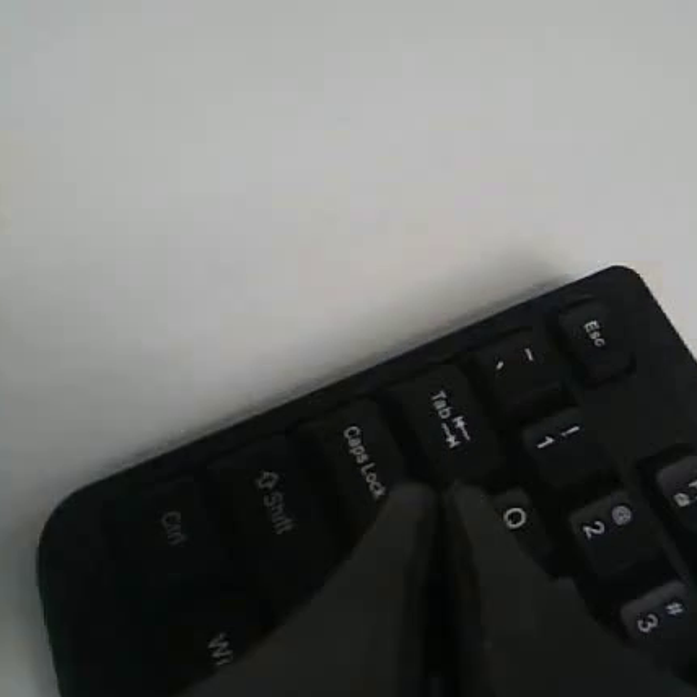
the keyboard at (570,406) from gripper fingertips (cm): 6.0
